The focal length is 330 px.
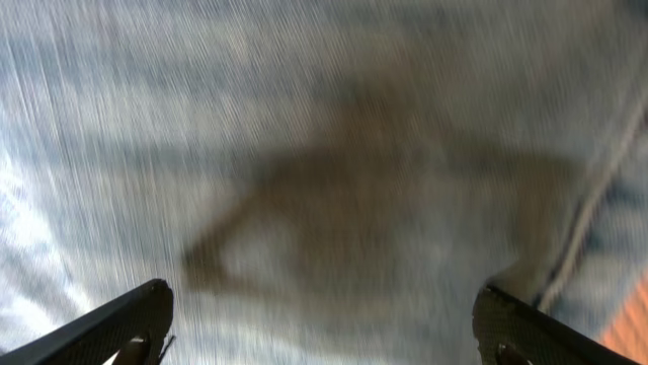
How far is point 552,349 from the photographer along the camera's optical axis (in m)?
0.07

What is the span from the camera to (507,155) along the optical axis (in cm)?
7.7

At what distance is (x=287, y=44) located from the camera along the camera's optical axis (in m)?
0.08

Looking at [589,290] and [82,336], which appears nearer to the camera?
[82,336]

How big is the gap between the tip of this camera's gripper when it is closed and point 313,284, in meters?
0.006

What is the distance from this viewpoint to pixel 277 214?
9.2cm

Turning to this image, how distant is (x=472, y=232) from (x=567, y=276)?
28 millimetres

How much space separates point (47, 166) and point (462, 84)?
116 mm

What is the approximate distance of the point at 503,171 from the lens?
0.08 metres

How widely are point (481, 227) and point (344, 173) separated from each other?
0.125 ft

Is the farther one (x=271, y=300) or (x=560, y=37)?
(x=271, y=300)

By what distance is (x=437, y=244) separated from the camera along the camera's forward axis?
0.292ft

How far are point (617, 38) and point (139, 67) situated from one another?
10.5 centimetres

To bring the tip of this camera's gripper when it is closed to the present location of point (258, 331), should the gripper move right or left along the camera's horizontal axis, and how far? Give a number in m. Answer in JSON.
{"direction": "left", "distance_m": 0.021}

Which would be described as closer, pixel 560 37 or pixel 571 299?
pixel 560 37

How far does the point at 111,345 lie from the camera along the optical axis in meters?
0.07

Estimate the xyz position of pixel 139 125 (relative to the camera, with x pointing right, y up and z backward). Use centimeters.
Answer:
(-4.9, 1.5, -8.6)

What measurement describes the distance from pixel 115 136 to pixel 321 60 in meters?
0.06

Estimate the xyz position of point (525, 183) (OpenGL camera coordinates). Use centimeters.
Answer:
(4.9, 0.0, -7.9)

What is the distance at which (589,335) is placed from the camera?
91mm

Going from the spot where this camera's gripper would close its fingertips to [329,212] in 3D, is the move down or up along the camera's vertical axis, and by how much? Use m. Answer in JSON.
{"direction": "up", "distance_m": 0.026}

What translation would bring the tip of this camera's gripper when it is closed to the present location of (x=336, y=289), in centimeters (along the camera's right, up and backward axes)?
(0.4, 0.2, -0.4)

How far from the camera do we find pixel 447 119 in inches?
3.02

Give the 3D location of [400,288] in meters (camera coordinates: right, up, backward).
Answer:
(0.022, -0.031, -0.096)

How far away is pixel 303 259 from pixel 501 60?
0.07 m
